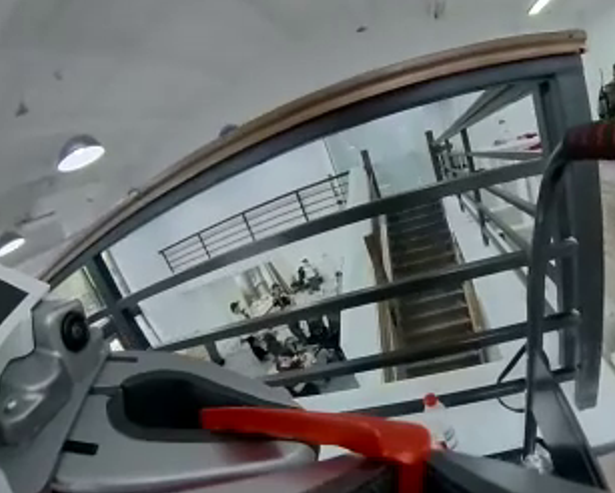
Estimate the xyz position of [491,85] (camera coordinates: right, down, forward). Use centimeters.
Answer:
(29.8, -29.9, 44.3)

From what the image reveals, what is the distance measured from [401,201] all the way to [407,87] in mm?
204

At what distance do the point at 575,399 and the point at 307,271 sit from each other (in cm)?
617.5

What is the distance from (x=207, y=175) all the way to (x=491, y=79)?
22.60 inches

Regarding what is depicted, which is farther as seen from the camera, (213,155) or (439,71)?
(213,155)

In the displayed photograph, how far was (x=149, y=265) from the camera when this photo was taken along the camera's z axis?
831.5 cm

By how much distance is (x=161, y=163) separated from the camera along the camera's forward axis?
0.688 m

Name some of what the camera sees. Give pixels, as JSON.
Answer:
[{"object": "red handle", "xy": [315, 431]}]

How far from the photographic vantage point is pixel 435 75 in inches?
17.93

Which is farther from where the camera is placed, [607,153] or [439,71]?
[439,71]

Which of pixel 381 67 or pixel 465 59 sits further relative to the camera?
pixel 381 67

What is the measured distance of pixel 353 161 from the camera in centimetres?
710.7

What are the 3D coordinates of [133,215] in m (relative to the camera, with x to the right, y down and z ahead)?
(-0.436, -0.085, 0.764)

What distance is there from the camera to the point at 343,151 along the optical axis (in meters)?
7.138

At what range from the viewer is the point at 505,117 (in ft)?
15.514

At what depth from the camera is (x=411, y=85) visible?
47.9 cm

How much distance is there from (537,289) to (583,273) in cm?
26.2

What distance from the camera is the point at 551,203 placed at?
299 millimetres
